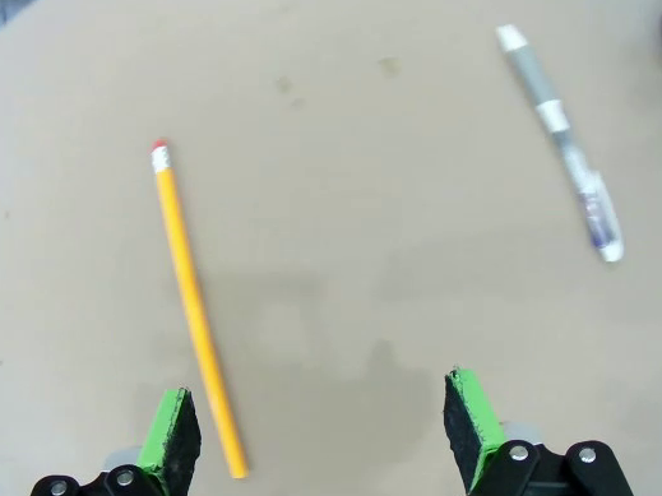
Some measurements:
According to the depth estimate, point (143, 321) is 23.3cm from the camera.
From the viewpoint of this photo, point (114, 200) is 23.7cm away.
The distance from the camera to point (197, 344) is 22.8cm.
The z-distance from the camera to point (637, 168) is 23.2cm.
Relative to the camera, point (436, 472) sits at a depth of 22.5cm.
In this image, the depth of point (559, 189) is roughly 23.2cm.
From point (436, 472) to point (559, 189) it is 16.9cm.
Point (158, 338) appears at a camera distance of 23.2cm.
